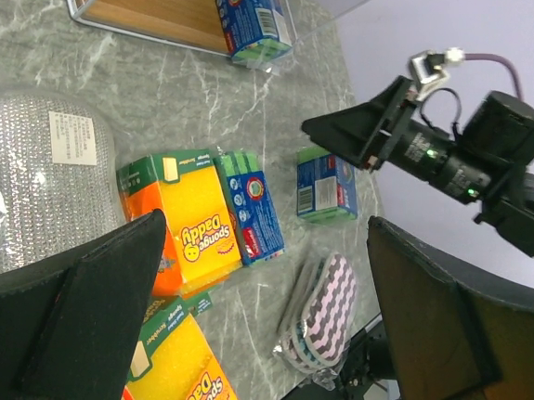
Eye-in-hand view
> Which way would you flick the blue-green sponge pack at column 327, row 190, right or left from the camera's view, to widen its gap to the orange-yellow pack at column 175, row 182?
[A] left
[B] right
B
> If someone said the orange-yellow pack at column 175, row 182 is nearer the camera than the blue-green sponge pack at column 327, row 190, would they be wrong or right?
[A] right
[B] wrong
A
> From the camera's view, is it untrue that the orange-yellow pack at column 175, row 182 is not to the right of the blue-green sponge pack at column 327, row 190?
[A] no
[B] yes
A
